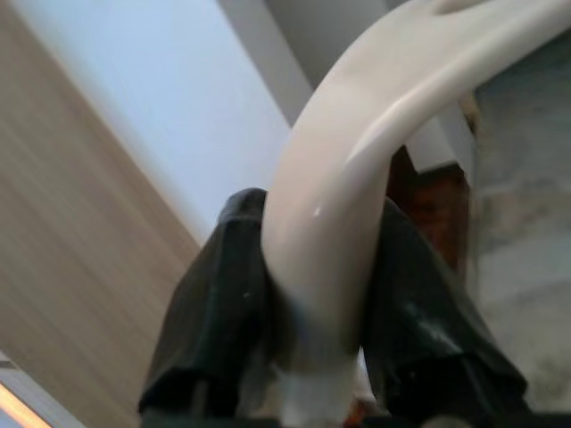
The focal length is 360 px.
I'd like the distance from the camera to point 82,41. -> ~79.0 cm.
Length of the straight line joining point 82,41 and point 149,208? -> ~40.0 cm.
Estimate the real-world distance between point 26,242 and point 70,102. -> ~34.1 cm.
Of the two, point 108,25 and point 149,208, which one is farther back? -> Point 149,208.
What's the distance to point 138,103 from the camera position? -> ~78.9 cm.
Estimate the camera's range to point 51,153. -> ~80.3 cm.
Measure point 51,153 to point 108,25, straight line. -> ~30.7 cm.
